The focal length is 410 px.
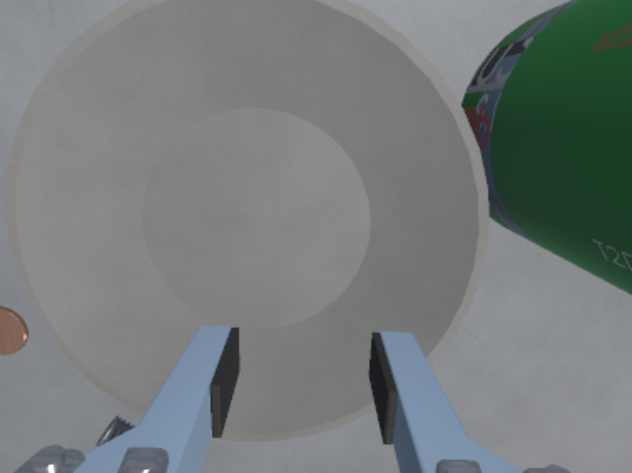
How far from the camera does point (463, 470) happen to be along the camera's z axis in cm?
6.5

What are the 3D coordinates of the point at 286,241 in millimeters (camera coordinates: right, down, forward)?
(-10, 2, 141)

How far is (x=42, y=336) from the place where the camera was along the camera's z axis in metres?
0.151

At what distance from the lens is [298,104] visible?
0.126m

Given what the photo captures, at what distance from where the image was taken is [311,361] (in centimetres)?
14.6

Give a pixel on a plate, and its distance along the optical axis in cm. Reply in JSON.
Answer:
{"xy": [246, 198], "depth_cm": 13.5}

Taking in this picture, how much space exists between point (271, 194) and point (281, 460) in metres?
0.114

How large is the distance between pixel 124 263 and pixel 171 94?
0.058m

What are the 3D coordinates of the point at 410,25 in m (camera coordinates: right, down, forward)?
(0.029, -0.066, 0.127)

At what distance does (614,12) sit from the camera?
0.077m

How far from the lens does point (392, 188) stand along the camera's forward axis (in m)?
0.132

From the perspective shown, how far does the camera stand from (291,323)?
150mm

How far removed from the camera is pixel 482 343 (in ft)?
0.526
